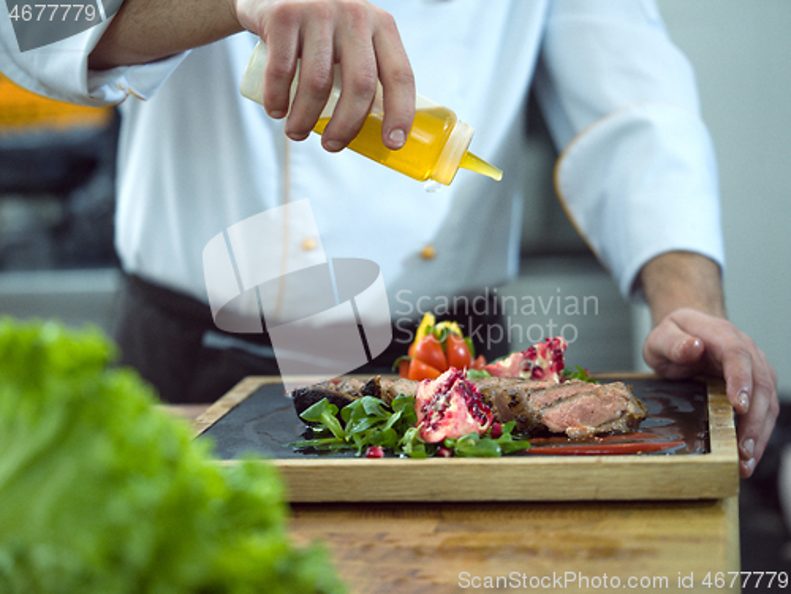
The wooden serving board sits 727 millimetres from the camera.
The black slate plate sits 871 millimetres from the camera.
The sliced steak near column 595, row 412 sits 832 millimetres from the camera.
